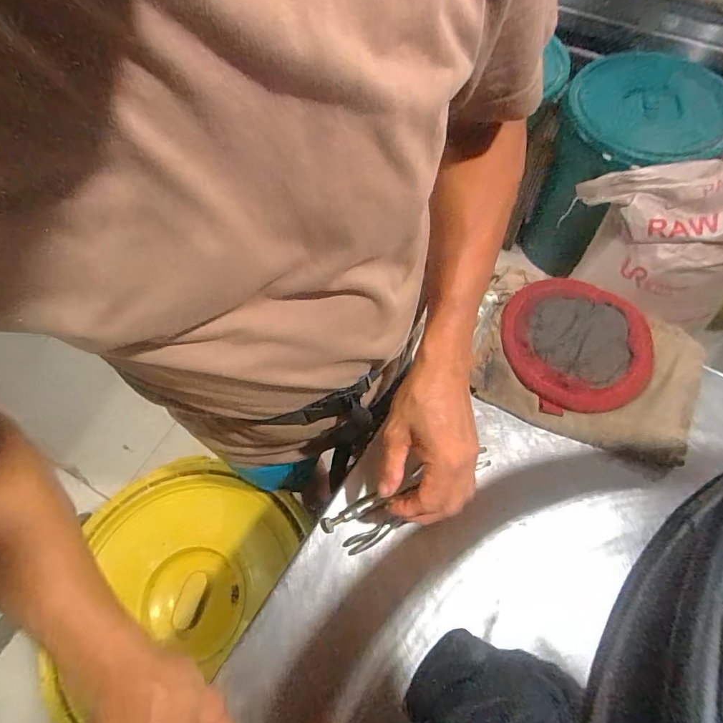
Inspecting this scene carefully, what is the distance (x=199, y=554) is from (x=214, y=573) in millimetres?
41

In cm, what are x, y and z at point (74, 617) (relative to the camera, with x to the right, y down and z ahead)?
(-19.4, 17.3, 28.0)

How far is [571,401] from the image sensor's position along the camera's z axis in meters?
0.466

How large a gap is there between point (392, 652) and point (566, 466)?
0.841 ft

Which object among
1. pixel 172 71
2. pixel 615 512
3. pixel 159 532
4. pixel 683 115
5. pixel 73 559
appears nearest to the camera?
pixel 172 71

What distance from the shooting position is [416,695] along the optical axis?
0.355 meters

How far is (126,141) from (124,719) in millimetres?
340

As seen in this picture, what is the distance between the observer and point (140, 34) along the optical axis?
5.57 inches

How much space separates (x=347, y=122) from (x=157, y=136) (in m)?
0.080

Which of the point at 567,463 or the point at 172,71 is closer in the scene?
the point at 172,71

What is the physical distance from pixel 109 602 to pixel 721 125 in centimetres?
154.8

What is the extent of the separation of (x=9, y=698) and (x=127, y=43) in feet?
4.875

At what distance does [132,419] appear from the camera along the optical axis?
131.2 centimetres

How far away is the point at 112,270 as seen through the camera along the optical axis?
0.616 feet

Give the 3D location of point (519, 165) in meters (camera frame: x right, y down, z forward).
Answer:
(0.134, -0.166, 0.359)

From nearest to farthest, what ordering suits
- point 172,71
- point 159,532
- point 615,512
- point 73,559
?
1. point 172,71
2. point 73,559
3. point 615,512
4. point 159,532

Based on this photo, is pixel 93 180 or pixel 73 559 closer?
pixel 93 180

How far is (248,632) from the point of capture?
386 mm

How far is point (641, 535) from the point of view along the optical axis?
0.404 meters

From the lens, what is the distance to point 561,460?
453 mm

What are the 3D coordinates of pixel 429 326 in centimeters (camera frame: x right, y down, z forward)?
(5.8, -3.0, 36.3)

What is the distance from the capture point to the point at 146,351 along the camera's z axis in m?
0.257

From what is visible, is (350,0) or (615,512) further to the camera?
(615,512)
